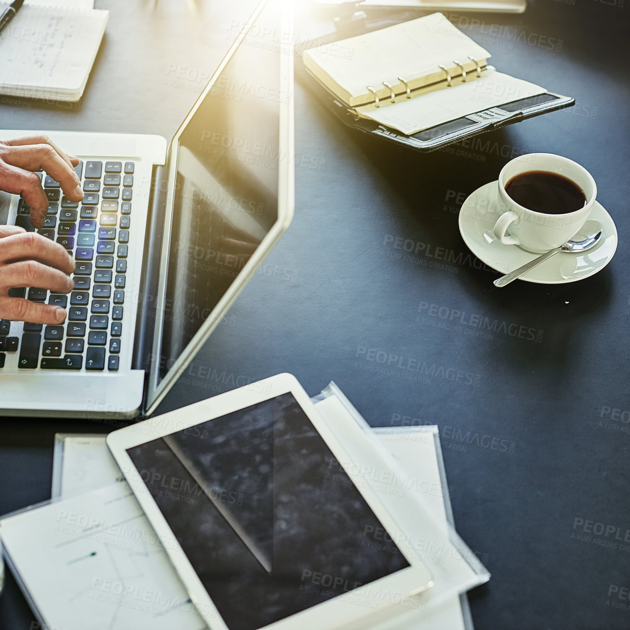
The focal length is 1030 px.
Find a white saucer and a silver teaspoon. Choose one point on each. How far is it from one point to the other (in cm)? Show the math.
White saucer: at (515, 255), depth ≈ 102.1 cm
Silver teaspoon: at (572, 245), depth ≈ 102.1 cm
Offset in the image plane ≈ 5.7 cm
Depth offset = 102.1 − 102.1 = 0.0 cm
Total distance = √(offset in the image plane² + depth offset²) = √(5.7² + 0.0²) = 5.7 cm
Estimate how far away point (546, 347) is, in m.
0.971
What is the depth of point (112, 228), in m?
1.042
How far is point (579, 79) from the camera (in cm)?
118.9
